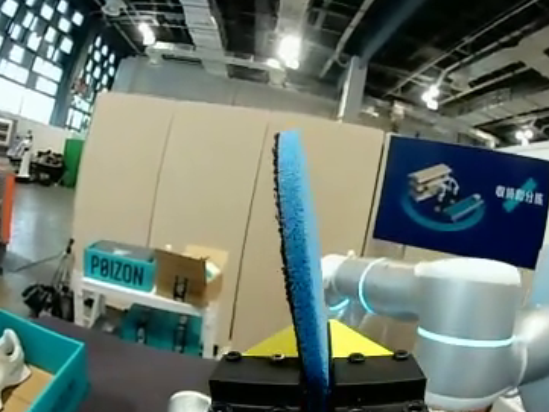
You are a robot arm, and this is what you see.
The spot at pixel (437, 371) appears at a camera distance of 28.7 cm.
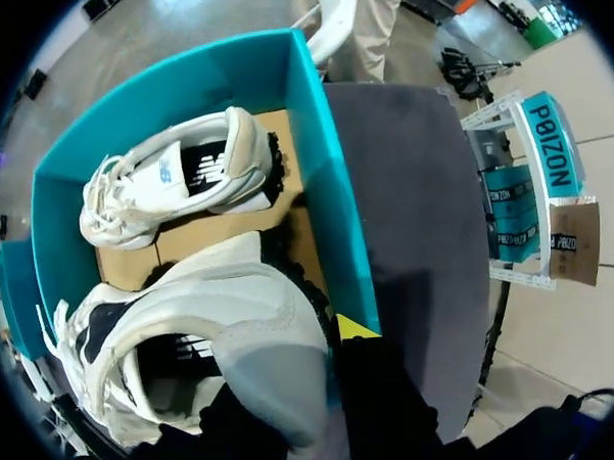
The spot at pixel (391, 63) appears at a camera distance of 109.3 cm.
